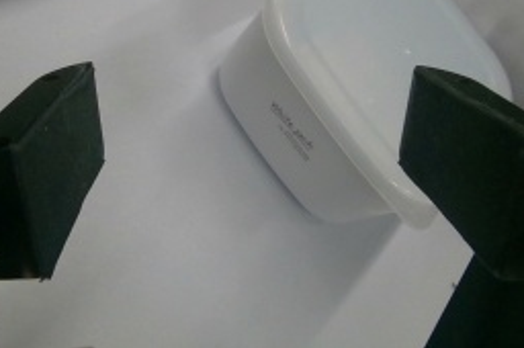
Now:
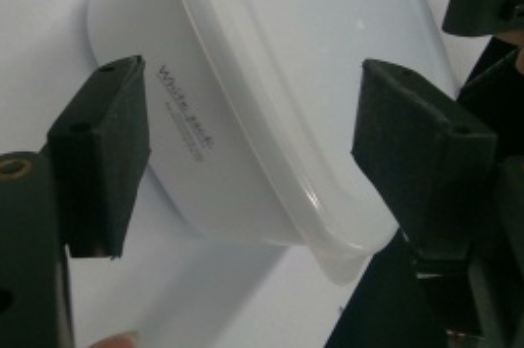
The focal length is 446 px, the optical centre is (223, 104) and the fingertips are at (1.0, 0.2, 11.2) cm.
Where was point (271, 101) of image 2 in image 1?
[347, 109]
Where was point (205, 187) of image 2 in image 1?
[313, 176]
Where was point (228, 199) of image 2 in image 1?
[331, 181]
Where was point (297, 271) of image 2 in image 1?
[410, 245]
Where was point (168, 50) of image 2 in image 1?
[274, 90]
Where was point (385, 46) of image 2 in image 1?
[438, 62]
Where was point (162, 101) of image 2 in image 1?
[276, 124]
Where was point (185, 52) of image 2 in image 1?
[284, 89]
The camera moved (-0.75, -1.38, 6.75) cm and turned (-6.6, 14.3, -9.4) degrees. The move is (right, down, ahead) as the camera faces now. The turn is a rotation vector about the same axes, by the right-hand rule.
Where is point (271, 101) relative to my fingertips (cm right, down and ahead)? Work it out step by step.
In image 1: (347, 109)
Lens distortion: small
Corrected for the turn = (347, 109) rotated by (6.6, -14.3, 9.4) degrees = (235, 69)
Disparity in x = 235 - 271 = -36 px
Pixels from centre = 235 - 223 = 12 px
Depth = (focal length * move right - pixels from centre * move ahead) / disparity = (446 * (-0.75) - 12 * 6.75) / (-36) = (-334.5 - 81) / (-36) = -415.5 / (-36) = 11.5 cm
Right of the camera = (x - centre x) * depth / focal length = (271 - 223) * 11.5 / 446 = 1.2 cm
Down from the camera = (y - centre y) * depth / focal length = (101 - 104) * 11.5 / 446 = -0.1 cm
From the fingertips = (right, down, depth) - fingertips = (1.2, -0.1, 11.5) - (1.0, 0.2, 11.2) = (0.2, -0.3, 0.3) cm
Between the fingers? yes
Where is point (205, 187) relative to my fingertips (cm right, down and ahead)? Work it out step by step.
In image 1: (313, 176)
Lens distortion: small
Corrected for the turn = (313, 176) rotated by (6.6, -14.3, 9.4) degrees = (192, 128)
Disparity in y = 128 - 187 = -59 px
Pixels from centre = 128 - 104 = 24 px
Depth = (focal length * move down - pixels from centre * move ahead) / disparity = (446 * (-1.38) - 24 * 6.75) / (-59) = (-615.48 - 162) / (-59) = -777.48 / (-59) = 13.2 cm
Right of the camera = (x - centre x) * depth / focal length = (205 - 223) * 13.2 / 446 = -0.5 cm
Down from the camera = (y - centre y) * depth / focal length = (187 - 104) * 13.2 / 446 = 2.5 cm
From the fingertips = (right, down, depth) - fingertips = (-0.5, 2.5, 13.2) - (1.0, 0.2, 11.2) = (-1.5, 2.3, 2.0) cm
Between the fingers? no
